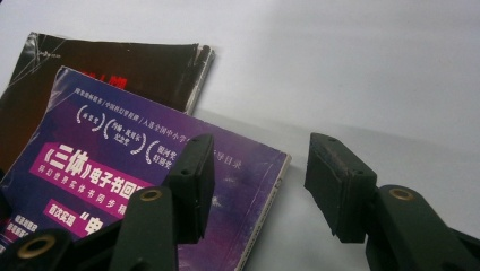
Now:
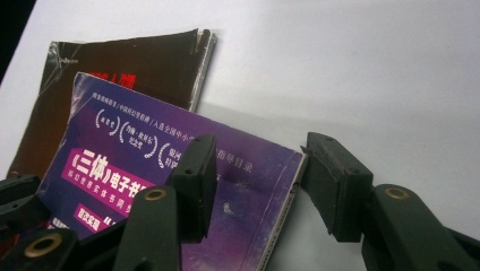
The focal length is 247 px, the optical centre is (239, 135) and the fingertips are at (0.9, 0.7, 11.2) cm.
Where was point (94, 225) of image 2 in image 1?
[68, 221]
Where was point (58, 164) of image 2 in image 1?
[26, 158]
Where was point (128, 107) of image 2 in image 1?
[115, 105]
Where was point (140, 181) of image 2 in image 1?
[125, 176]
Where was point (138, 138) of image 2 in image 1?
[125, 135]
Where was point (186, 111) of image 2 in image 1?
[178, 112]
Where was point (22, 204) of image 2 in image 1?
out of view
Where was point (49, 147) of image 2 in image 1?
[17, 140]
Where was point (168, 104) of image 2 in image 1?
[160, 105]
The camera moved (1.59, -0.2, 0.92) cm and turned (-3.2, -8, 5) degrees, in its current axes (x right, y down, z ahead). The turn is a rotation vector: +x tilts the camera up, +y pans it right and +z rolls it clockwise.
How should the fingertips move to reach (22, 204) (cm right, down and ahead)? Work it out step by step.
Same point in image 1: out of view, so can't triangulate
Estimated depth ~ 16.5 cm
Right of the camera ~ -14.7 cm
Down from the camera ~ 4.7 cm
From the fingertips = (right, down, depth) - fingertips = (-14.7, 4.7, 16.5) - (0.9, 0.7, 11.2) = (-15.6, 4.0, 5.3) cm
Would closing now pinch that exact spot? no
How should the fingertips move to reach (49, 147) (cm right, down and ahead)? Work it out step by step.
Same point in image 1: (17, 140)
Lens distortion: small
With the camera's turn undone = (17, 140) rotated by (3.2, 8, -5) degrees = (73, 142)
Disparity in x = 73 - 49 = 24 px
Pixels from centre = 73 - 239 = -166 px
Depth = (focal length * move right - pixels from centre * move ahead) / disparity = (247 * 1.59 - (-166) * 0.92) / 24 = (392.73 - (-152.72)) / 24 = 545.45 / 24 = 22.7 cm
Right of the camera ~ -17.7 cm
Down from the camera ~ 1.1 cm
From the fingertips = (right, down, depth) - fingertips = (-17.7, 1.1, 22.7) - (0.9, 0.7, 11.2) = (-18.6, 0.4, 11.5) cm
Would closing now pinch that exact spot? no
